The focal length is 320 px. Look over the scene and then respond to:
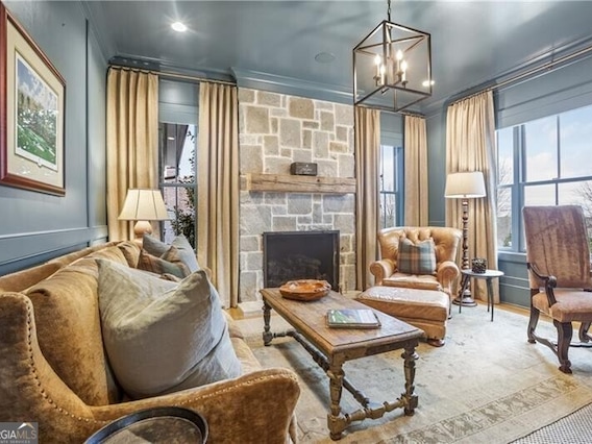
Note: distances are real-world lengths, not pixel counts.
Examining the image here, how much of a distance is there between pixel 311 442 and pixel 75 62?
8.99 feet

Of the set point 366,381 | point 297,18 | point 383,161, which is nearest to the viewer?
point 366,381

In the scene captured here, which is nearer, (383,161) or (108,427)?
(108,427)

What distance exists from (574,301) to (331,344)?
74.8 inches

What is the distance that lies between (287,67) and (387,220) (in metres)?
2.63

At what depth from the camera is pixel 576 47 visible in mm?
2970

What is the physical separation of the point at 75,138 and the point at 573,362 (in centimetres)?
382

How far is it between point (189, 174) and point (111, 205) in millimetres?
902

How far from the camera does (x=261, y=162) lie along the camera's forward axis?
380 cm

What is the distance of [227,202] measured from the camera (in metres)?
3.65

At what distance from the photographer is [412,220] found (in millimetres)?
4709

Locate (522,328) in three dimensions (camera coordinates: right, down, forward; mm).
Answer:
(2116, 996, 2885)

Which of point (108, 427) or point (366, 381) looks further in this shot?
point (366, 381)

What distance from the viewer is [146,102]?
3.40m

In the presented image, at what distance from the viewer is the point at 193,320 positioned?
2.94ft

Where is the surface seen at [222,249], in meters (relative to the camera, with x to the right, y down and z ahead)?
(-0.83, 0.31, 3.61)

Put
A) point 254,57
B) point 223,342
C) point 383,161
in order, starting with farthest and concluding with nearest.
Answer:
1. point 383,161
2. point 254,57
3. point 223,342

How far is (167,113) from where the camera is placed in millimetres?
3588

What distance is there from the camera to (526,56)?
326cm

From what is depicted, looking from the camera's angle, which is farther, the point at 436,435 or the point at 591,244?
the point at 591,244

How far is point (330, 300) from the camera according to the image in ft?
7.26

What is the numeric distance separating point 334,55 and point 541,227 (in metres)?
2.55

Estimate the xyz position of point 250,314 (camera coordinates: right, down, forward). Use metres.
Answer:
(-0.48, 0.99, 3.42)
